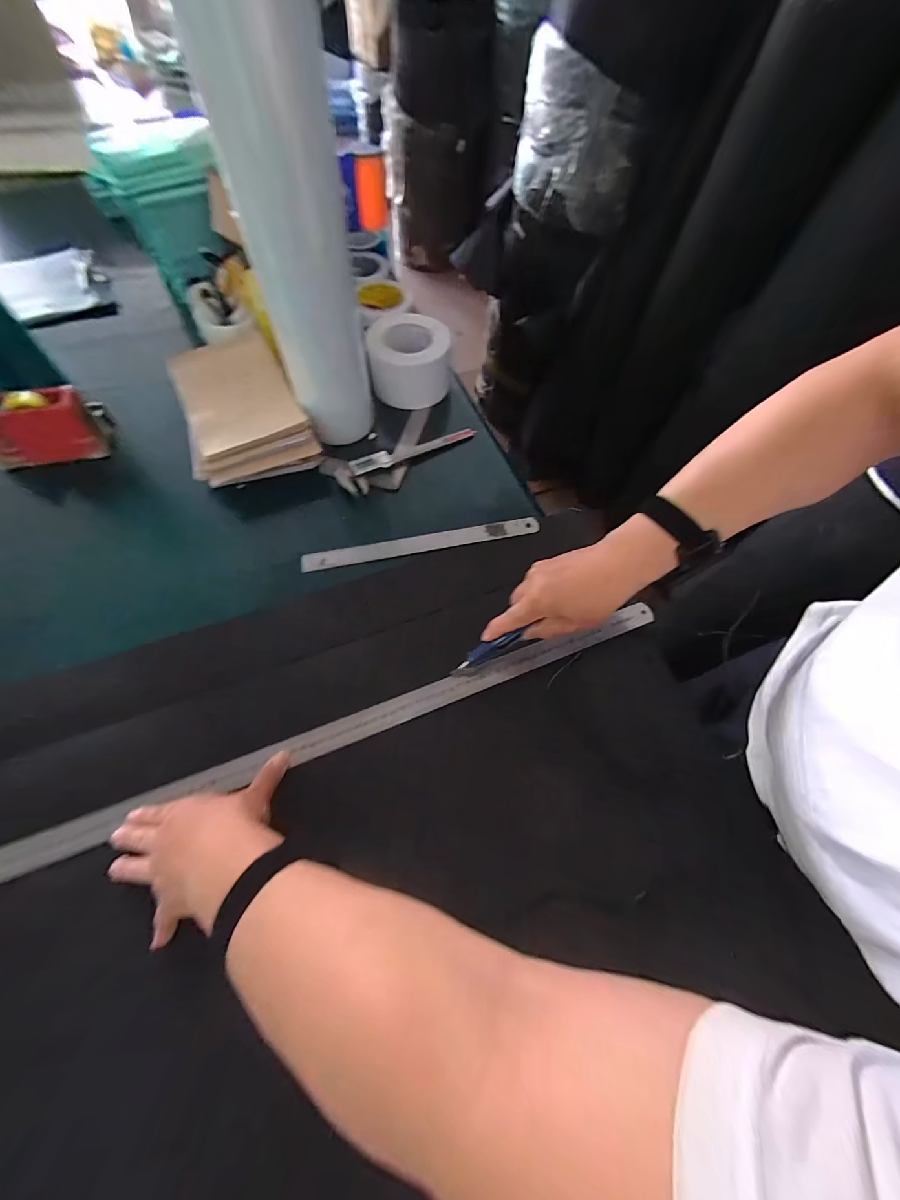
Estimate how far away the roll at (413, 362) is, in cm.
64.1
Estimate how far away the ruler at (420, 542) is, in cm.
53.1
